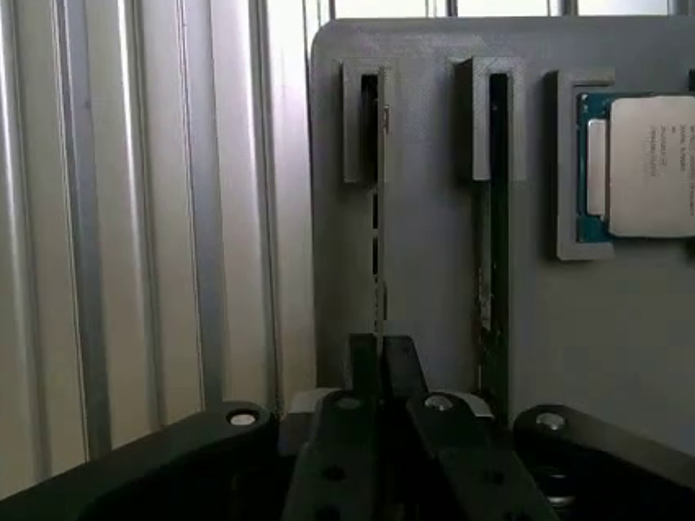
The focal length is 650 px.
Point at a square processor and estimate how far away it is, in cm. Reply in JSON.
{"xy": [663, 159], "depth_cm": 18.8}
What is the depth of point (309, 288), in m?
0.209
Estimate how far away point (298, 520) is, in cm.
7.5
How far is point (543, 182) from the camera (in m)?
0.202
